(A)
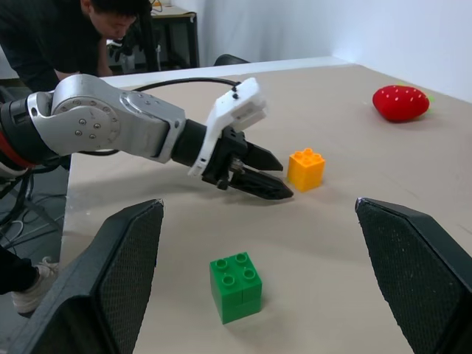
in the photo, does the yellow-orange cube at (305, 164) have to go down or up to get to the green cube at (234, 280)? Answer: Down.
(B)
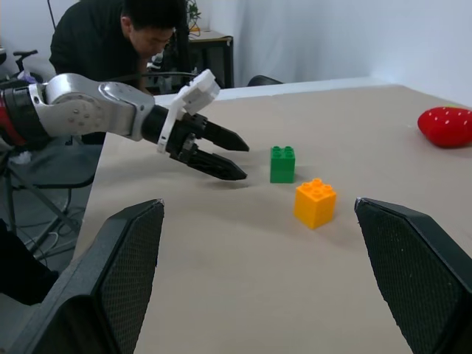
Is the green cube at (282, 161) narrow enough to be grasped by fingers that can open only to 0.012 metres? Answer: Nope.
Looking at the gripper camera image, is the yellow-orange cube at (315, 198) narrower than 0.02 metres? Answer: Nope.
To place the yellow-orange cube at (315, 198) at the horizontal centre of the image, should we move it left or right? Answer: Left.
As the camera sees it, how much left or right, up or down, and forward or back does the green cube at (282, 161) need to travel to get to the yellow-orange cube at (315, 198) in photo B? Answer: Right 0.019 metres; down 0.040 metres; back 0.074 metres.
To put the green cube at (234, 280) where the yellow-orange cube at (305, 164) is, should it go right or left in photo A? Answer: Right.
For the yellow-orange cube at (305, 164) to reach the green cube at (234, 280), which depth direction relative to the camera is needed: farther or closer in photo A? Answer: Closer.
